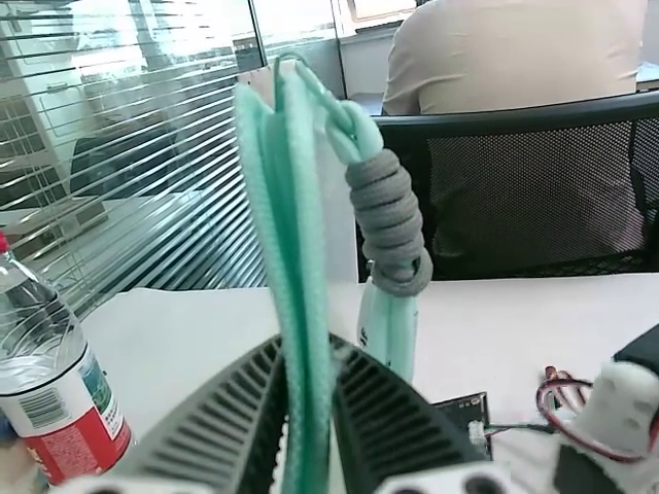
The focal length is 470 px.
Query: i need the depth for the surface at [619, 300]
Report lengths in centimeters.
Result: 44.0 centimeters
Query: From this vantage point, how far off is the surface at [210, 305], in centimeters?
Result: 53.7 centimeters
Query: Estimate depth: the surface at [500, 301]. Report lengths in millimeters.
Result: 466 millimeters
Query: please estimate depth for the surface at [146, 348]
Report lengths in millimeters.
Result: 484 millimeters
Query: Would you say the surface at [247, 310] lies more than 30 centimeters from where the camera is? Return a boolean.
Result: True
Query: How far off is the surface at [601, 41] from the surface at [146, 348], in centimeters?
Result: 74.1 centimeters
